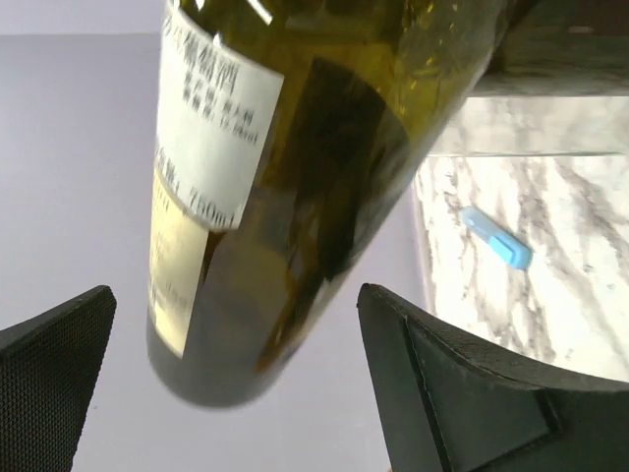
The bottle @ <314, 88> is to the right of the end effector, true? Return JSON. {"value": true}
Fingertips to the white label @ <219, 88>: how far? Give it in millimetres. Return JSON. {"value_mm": 84}
